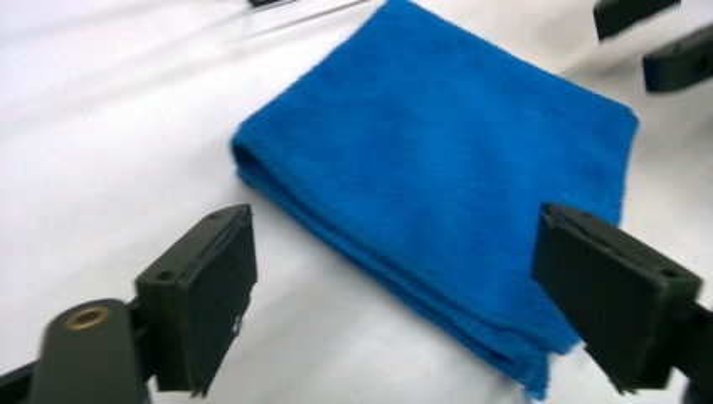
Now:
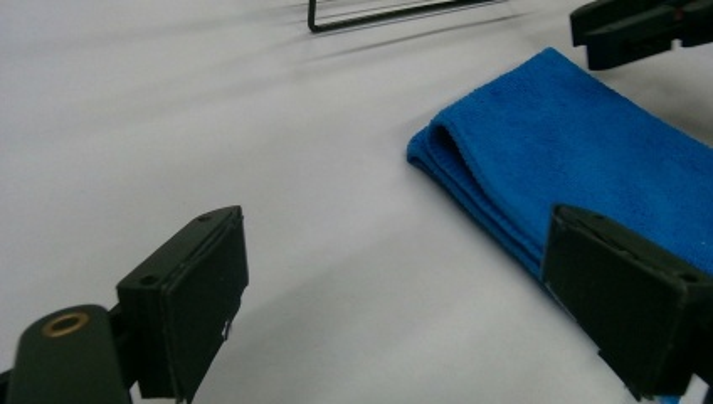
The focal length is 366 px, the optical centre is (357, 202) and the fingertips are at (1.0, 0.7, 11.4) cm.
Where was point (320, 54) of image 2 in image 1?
[261, 29]
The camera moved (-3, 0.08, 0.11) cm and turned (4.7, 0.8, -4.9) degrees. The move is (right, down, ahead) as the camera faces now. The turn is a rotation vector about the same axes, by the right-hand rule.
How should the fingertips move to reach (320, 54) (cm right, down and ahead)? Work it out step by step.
Same point in image 1: (261, 29)
Lens distortion: small
Corrected for the turn = (261, 29) rotated by (-4.7, -0.8, 4.9) degrees = (272, 56)
Shift in x = 272 - 320 = -48 px
Pixels from centre = 272 - 357 = -85 px
Depth = (focal length * move right - pixels from centre * move ahead) / shift = (366 * (-3) - (-85) * 0.11) / (-48) = (-1098 - (-9.35)) / (-48) = -1088.65 / (-48) = 22.7 cm
Right of the camera = (x - centre x) * depth / focal length = (320 - 357) * 22.7 / 366 = -2.3 cm
Down from the camera = (y - centre y) * depth / focal length = (54 - 202) * 22.7 / 366 = -9.2 cm
From the fingertips = (right, down, depth) - fingertips = (-2.3, -9.2, 22.7) - (1.0, 0.7, 11.4) = (-3.3, -9.9, 11.3) cm
Is that point where the fingertips would close? no
